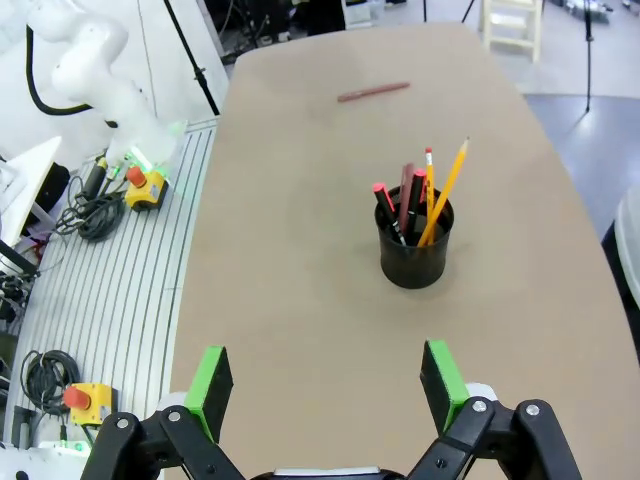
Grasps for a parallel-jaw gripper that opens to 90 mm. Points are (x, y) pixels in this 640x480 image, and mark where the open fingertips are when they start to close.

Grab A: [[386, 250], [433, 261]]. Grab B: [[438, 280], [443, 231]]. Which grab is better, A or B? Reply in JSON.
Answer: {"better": "B", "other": "too_narrow"}

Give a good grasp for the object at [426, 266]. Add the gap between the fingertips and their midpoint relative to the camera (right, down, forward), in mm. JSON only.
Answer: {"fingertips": [[372, 249], [447, 262]], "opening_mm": 85, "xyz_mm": [96, 6, 387]}

